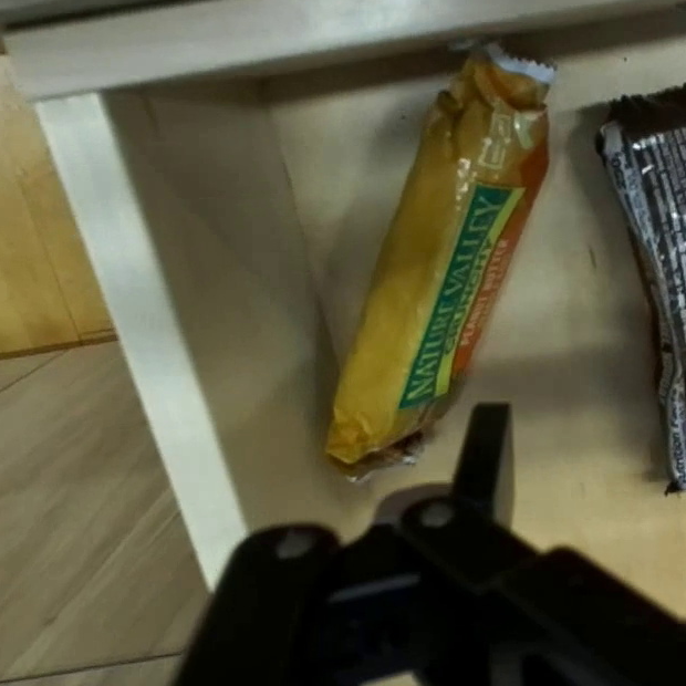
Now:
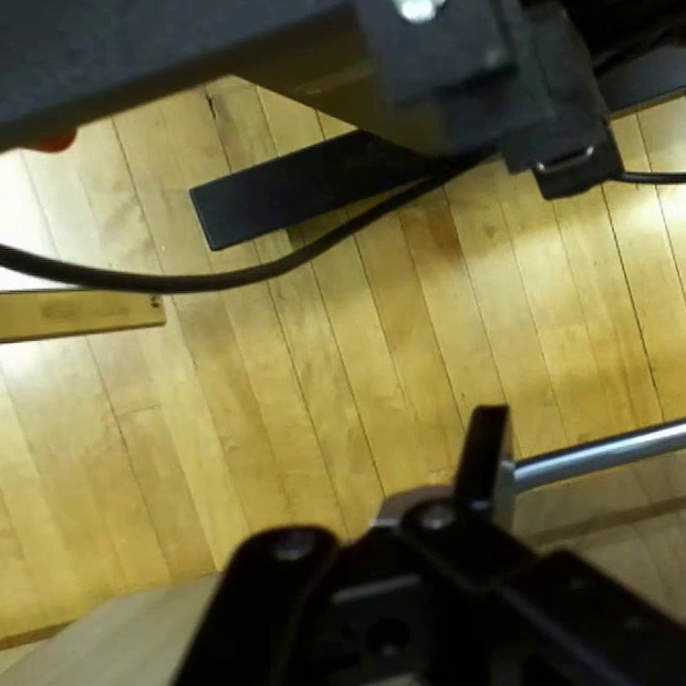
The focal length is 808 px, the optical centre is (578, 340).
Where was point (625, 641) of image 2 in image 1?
on the gripper
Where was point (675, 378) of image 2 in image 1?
hidden
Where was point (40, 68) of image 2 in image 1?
out of view
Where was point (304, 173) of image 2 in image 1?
out of view
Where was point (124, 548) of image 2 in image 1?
[69, 281]
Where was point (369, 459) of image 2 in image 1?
hidden
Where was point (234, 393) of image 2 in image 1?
hidden
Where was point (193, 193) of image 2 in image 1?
out of view
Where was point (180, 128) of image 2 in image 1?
out of view
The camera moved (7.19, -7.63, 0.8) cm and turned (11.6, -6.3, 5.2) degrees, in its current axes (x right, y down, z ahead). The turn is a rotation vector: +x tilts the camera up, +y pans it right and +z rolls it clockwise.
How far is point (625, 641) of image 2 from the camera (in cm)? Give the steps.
In image 1: it moves with the camera, so can't triangulate
Depth by eye ≈ 8.1 cm
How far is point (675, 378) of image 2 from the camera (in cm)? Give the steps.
In image 1: hidden, so can't triangulate
Depth by eye ≈ 93.6 cm
